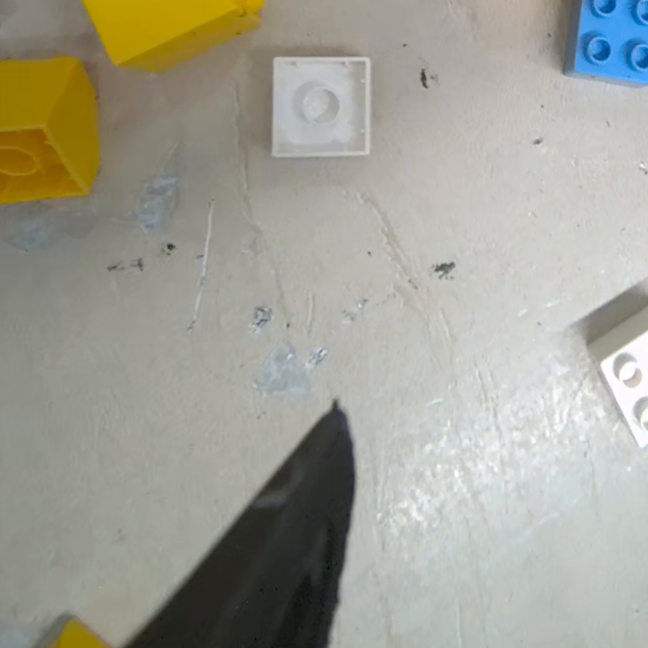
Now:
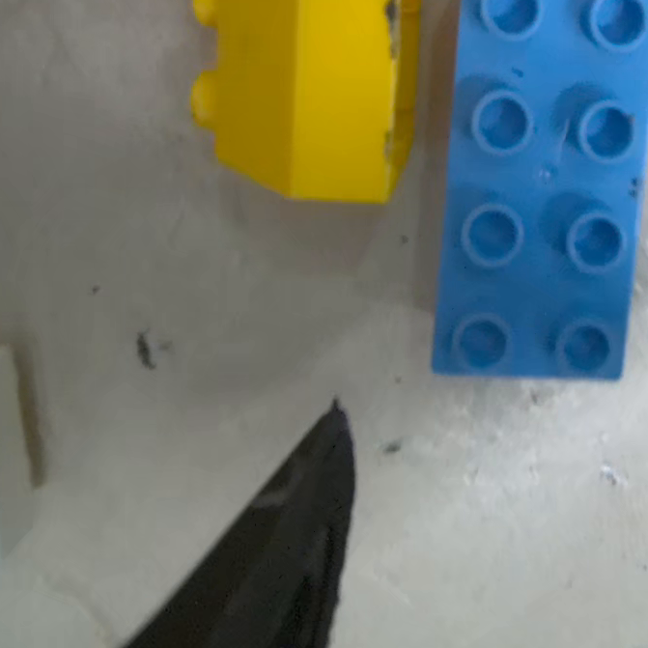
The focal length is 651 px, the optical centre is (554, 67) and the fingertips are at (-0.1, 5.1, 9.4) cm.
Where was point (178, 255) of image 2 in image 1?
[444, 32]
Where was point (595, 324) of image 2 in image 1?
out of view
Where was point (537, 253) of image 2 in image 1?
[624, 13]
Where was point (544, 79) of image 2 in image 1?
out of view
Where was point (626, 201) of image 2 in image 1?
out of view
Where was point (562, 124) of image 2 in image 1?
out of view
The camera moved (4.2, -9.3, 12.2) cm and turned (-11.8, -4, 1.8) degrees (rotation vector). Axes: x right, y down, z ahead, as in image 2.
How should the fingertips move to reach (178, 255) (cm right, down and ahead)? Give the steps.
Match in image 1: (444, 32)
Lens distortion: small
Without the rotation = (444, 32) rotated by (11.8, 4, -1.8) degrees = (484, -102)
Parallax in y = -102 − 255 = -357 px
Pixels from centre = -102 − 67 = -169 px
Depth = (focal length × move down − pixels from centre × move ahead) / parallax = (651 × (-9.3) − (-169) × 12.2) / (-357) = (-6054.3 − (-2061.8)) / (-357) = -3992.5 / (-357) = 11.2 cm
Right of the camera ≈ -6.5 cm
Down from the camera ≈ 3.0 cm
Offset = (right, down, depth) − fingertips = (-6.5, 3.0, 11.2) − (-0.1, 5.1, 9.4) = (-6.4, -2.1, 1.8) cm
If I closed now, would that point be between the fingertips? no
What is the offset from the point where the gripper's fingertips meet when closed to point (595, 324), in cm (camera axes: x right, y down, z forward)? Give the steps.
Match in image 1: out of view, so can't triangulate
Depth ≈ 10.2 cm
Right of the camera ≈ 0.7 cm
Down from the camera ≈ 3.8 cm
Offset = (right, down, depth) − fingertips = (0.7, 3.8, 10.2) − (-0.1, 5.1, 9.4) = (0.8, -1.3, 0.8) cm
If I closed now, would that point be between the fingertips? maybe
